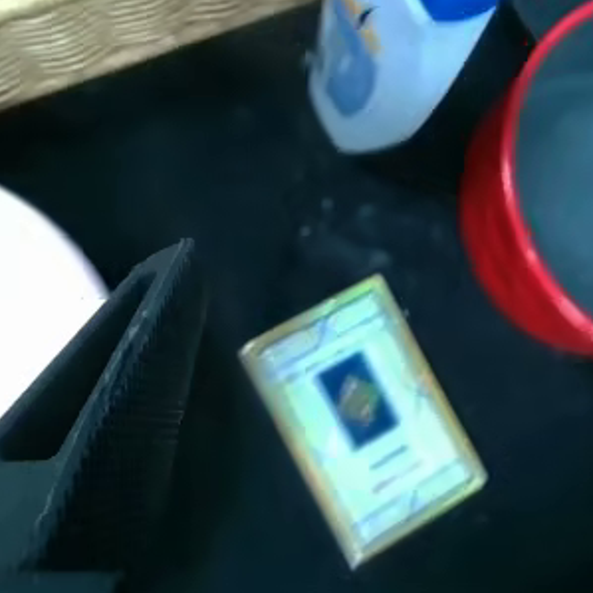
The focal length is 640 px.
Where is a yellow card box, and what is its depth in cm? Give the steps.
Position in the image: (336, 363)
Endpoints: (308, 312), (421, 524)
Apparent size = sqrt((421 - 308)^2 + (524 - 312)^2) = 240 px
Physical size ≈ 9.6 cm
Distance from the camera = focal length * physical size / apparent size = 640 * 9.6 / 240 = 25.6 cm
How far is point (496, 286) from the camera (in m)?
0.27
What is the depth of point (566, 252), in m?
0.30
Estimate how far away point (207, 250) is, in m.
0.27
